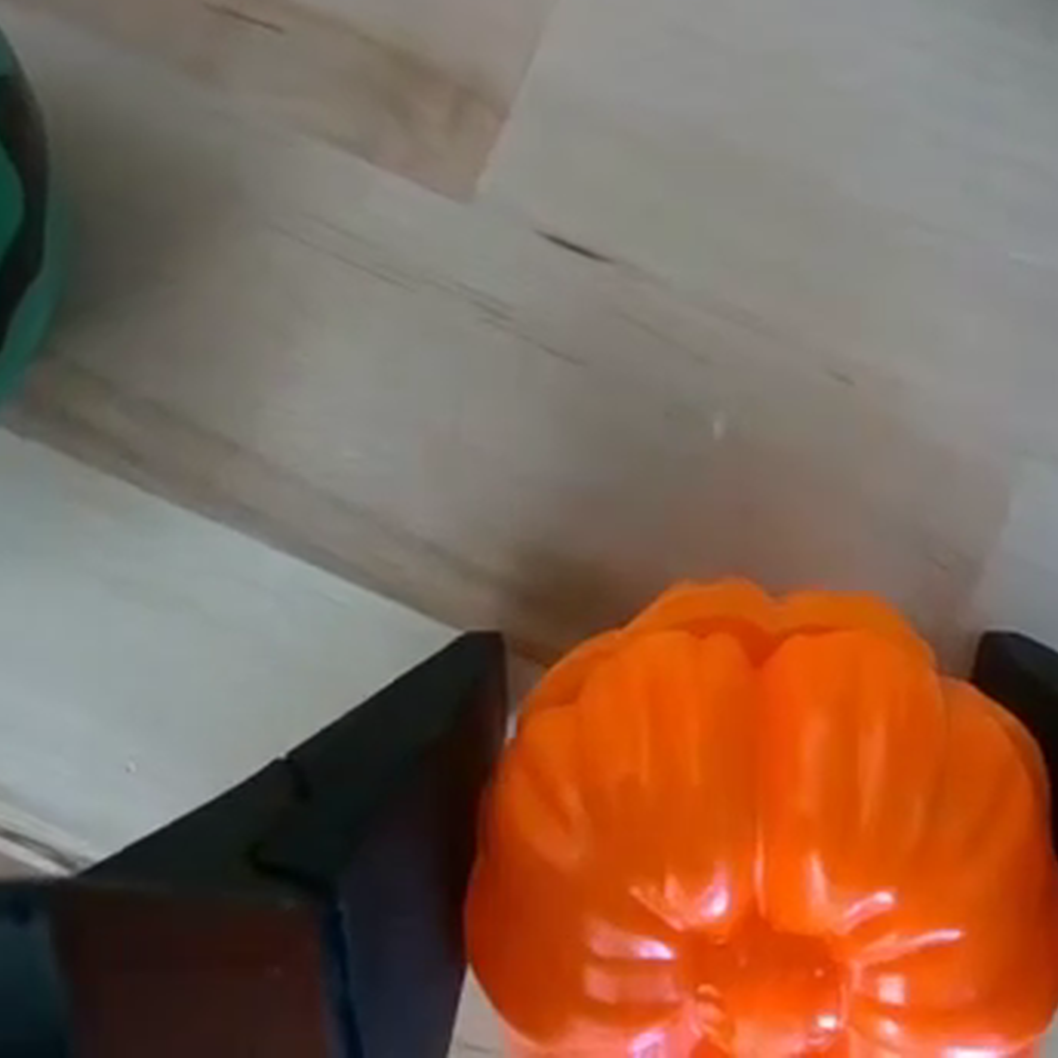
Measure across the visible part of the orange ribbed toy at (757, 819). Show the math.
Actual size ≈ 4.5 cm
Endpoints: (484, 819), (1047, 819)
Size in pixels = 1047 - 484 = 563 px
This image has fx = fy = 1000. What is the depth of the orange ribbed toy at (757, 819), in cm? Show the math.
Distance from the camera = focal length * actual size / size in pixels = 1000 * 4.5 / 563 = 8.0 cm
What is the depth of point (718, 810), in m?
0.075
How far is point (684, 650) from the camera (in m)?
0.081
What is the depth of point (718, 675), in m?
0.080
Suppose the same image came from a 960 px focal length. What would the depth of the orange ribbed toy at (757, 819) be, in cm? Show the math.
Distance from the camera = focal length * actual size / size in pixels = 960 * 4.5 / 563 = 7.7 cm
